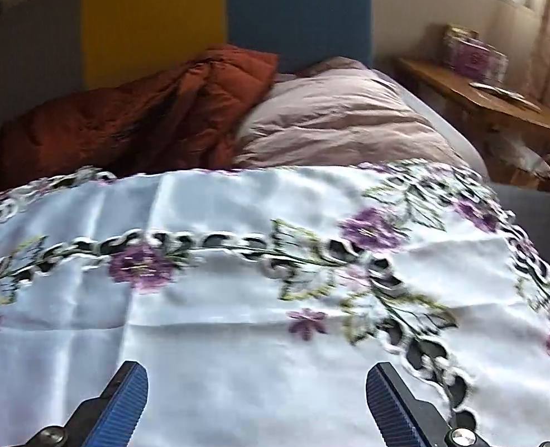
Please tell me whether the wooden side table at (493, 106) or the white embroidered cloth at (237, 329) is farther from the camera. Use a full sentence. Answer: For the wooden side table at (493, 106) versus the white embroidered cloth at (237, 329), the deeper object is the wooden side table.
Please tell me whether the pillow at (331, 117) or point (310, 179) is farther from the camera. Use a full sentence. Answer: For the pillow at (331, 117) versus point (310, 179), the deeper object is the pillow at (331, 117).
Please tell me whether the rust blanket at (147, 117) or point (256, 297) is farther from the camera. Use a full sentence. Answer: For the rust blanket at (147, 117) versus point (256, 297), the deeper object is the rust blanket at (147, 117).
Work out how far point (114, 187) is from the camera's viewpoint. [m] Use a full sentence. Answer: Seen from the camera, point (114, 187) lies at a depth of 0.365 m.
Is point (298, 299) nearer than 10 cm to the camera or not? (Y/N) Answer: N
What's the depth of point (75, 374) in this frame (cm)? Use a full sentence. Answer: The estimated depth of point (75, 374) from the camera is 18.6 cm.
